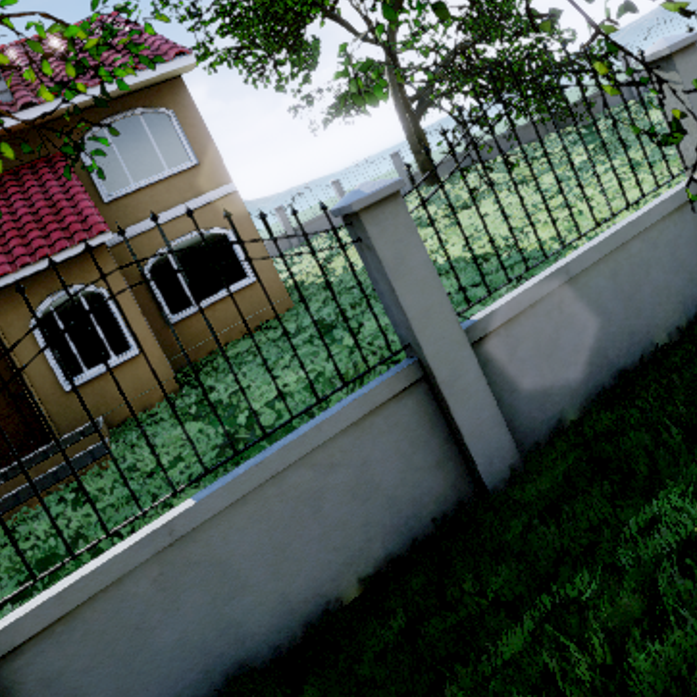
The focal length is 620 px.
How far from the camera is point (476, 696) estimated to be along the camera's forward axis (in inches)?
134

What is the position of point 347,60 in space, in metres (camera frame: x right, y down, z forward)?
(-0.01, -1.94, 3.86)

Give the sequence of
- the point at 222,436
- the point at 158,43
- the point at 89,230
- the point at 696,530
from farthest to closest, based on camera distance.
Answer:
the point at 158,43 → the point at 89,230 → the point at 222,436 → the point at 696,530

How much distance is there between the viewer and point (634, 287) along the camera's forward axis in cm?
561

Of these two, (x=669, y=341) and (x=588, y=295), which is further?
(x=669, y=341)

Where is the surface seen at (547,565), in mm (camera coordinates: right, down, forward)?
(1247, 1298, 4079)

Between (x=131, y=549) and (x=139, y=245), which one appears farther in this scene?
(x=139, y=245)

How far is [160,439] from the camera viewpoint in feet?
31.1

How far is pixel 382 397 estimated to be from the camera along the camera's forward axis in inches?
186

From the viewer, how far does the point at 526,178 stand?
1770 cm

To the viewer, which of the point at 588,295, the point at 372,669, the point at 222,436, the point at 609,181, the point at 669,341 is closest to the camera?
the point at 372,669

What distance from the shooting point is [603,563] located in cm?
402

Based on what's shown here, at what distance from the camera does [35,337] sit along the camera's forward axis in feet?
36.5

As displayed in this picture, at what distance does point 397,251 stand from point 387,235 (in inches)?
5.4

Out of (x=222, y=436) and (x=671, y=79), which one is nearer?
(x=671, y=79)

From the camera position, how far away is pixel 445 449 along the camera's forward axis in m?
4.99

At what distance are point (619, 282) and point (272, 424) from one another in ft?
15.9

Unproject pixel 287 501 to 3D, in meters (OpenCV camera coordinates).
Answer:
(-0.41, 1.01, 4.54)

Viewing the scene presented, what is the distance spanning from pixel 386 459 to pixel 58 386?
8501 mm

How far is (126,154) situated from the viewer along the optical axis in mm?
13242

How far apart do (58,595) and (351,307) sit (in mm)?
8266

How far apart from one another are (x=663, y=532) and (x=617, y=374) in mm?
2228

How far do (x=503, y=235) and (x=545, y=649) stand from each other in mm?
9454
